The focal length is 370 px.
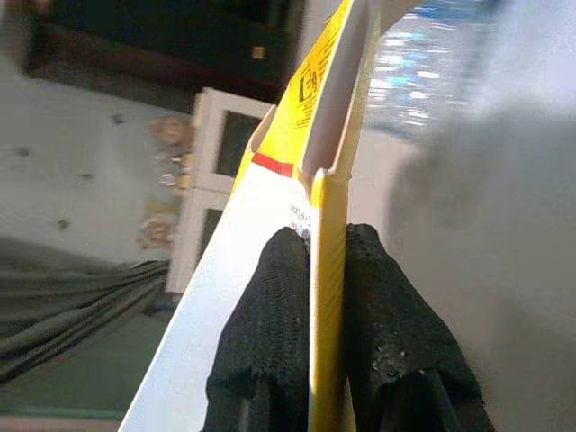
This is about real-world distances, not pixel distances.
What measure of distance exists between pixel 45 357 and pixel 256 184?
139.5cm

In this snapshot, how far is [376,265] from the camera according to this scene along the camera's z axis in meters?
0.070

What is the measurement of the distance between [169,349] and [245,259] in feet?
0.131

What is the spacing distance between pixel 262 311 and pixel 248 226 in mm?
81

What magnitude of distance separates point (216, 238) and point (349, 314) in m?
0.087

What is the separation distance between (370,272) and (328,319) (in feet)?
0.039

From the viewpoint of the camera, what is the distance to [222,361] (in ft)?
0.198

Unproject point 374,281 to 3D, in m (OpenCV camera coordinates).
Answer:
(0.015, 0.012, 0.066)

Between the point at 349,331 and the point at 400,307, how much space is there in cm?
1.0

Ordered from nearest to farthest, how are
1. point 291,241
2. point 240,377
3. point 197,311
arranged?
point 240,377 < point 291,241 < point 197,311

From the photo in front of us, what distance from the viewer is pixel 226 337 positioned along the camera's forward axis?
64 mm

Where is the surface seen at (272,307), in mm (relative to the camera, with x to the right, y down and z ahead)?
(-3, 16, 64)

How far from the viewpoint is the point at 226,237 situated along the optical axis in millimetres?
142

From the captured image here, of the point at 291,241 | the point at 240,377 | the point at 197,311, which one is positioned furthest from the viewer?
the point at 197,311

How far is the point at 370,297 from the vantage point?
6.4 centimetres

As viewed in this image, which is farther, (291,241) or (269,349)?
(291,241)

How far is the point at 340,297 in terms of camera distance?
69mm

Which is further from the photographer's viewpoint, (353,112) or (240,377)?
(353,112)

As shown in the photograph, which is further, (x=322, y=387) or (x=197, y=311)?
(x=197, y=311)

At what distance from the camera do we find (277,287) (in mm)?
67

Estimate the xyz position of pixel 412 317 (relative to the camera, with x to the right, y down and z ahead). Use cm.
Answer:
(2.1, 1.7, 6.2)

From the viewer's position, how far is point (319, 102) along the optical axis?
0.086 metres

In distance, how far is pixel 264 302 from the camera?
2.54 inches
